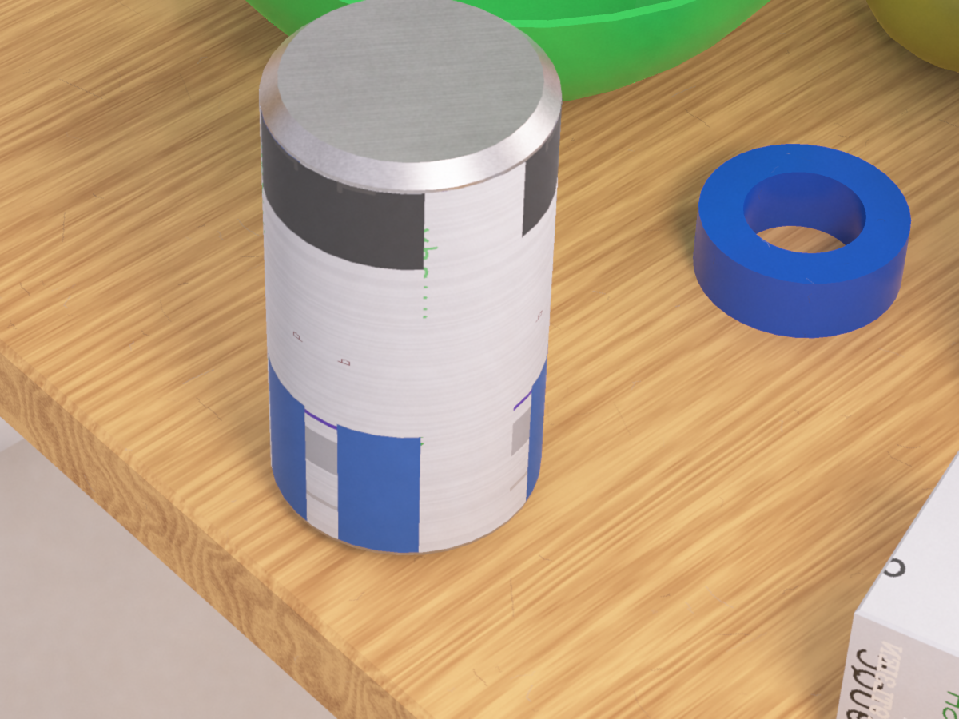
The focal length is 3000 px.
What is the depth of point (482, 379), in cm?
67.7
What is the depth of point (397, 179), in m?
0.63
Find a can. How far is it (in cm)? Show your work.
Pixel: (408, 270)
Endpoints: (264, 277), (551, 277)
Apparent span = 551 - 264 = 287 px
Actual span ≈ 6.5 cm
Distance = focal length × actual span / apparent span = 3000 × 6.5 / 287 = 67.9 cm
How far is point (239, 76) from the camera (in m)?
0.84
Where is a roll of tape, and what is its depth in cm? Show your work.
Pixel: (797, 279)
Endpoints: (696, 225), (905, 255)
Apparent span = √((905 - 696)² + (255 - 225)²) = 211 px
Actual span ≈ 5.4 cm
Distance = focal length × actual span / apparent span = 3000 × 5.4 / 211 = 76.8 cm
